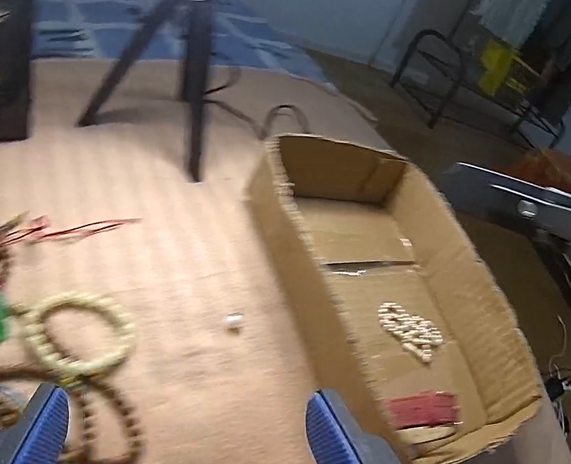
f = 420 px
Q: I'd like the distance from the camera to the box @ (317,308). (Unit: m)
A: 0.257
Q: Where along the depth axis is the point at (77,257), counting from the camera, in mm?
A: 253
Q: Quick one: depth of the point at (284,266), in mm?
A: 295
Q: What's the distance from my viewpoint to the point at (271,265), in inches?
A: 12.6
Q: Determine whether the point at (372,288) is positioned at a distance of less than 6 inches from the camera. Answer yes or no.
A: No.
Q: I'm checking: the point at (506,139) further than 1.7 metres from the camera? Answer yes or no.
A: Yes.
